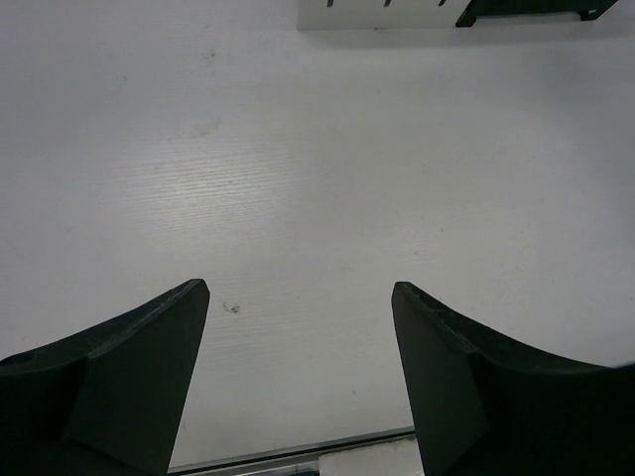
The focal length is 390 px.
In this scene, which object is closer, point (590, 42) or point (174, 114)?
point (174, 114)

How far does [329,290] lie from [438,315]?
293 mm

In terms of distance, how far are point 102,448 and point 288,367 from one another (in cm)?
31.4

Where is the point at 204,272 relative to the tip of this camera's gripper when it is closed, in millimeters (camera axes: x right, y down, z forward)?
(-102, 11, 236)

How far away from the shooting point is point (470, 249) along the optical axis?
0.419m

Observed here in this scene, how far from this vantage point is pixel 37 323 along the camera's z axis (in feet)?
1.185

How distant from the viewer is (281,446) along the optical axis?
0.370m

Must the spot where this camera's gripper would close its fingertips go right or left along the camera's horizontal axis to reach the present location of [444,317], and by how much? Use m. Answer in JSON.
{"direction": "right", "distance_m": 0.040}

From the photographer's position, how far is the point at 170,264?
1.254 ft

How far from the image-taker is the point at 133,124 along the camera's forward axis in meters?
0.398

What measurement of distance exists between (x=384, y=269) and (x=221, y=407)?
21.1 cm

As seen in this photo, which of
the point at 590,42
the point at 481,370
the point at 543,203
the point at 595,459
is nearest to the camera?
the point at 595,459

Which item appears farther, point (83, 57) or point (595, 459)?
point (83, 57)

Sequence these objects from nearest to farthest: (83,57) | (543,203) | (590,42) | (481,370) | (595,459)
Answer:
(595,459), (481,370), (83,57), (543,203), (590,42)

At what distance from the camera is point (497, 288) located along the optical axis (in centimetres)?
41.6

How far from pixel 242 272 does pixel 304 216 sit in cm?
8.5

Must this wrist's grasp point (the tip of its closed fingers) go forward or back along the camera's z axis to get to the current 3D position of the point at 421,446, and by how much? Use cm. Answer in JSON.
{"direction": "back", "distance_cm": 3.7}

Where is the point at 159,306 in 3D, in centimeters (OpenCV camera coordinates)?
(-4.4, 1.8, 11.1)

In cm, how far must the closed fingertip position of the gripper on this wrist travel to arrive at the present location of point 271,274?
24.6

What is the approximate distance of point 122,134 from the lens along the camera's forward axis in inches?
15.56

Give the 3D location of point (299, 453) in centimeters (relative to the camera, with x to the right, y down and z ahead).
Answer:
(-1.4, 20.2, 37.1)

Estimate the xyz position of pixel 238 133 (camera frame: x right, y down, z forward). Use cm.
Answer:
(-7.9, -11.7, 40.9)

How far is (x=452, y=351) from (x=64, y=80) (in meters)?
0.466

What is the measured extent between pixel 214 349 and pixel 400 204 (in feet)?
0.793

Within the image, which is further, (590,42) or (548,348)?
(590,42)

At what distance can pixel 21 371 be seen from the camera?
61mm

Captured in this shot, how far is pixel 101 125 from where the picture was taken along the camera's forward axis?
39.4 cm
